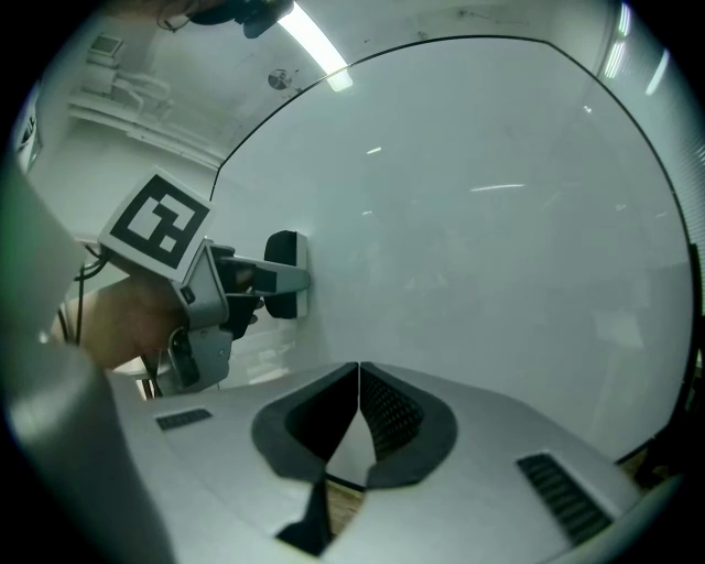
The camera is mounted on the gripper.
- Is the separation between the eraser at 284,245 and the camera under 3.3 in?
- No.
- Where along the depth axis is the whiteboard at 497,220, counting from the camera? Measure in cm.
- 11.7 cm from the camera.
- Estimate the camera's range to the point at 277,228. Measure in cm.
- It's about 24.7 cm away.
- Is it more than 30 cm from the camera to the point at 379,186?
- No.
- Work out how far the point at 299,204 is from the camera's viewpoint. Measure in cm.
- Depth: 22.9 cm.
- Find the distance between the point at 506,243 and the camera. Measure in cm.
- Estimated at 11.3 cm.
